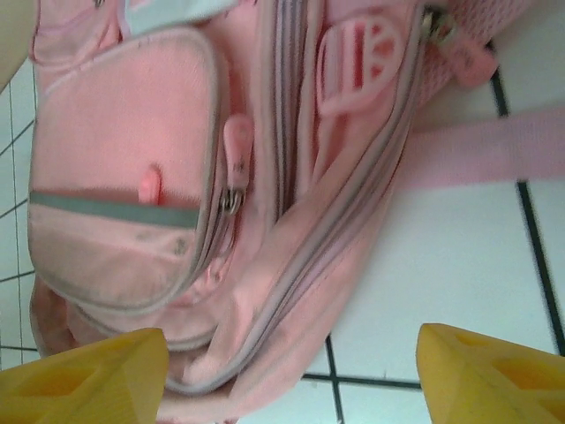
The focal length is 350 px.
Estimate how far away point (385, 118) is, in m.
0.129
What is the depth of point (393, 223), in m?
0.164
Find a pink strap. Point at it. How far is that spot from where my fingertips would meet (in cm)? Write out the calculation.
Where the fingertips would meet: at (290, 344), depth ≈ 9.3 cm
Pink strap: at (494, 146), depth ≈ 13.9 cm
Ahead = object depth - fingertip depth = 13.9 - 9.3 = 4.6 cm
Right of the fingertips ≈ 8.3 cm
Down from the fingertips ≈ -6.2 cm
Total distance = √(ahead² + right² + down²) = √(4.6² + 8.3² + (-6.2)²) = 11.3 cm
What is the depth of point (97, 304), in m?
0.193
